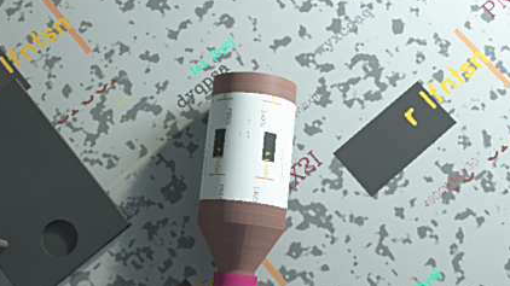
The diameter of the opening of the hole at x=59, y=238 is 2.7 cm.
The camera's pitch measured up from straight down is 11 degrees.
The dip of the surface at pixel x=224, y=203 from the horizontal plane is 25 degrees.
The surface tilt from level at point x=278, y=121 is 38 degrees.
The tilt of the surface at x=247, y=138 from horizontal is 4 degrees.
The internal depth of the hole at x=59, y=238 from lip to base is 0.6 cm.
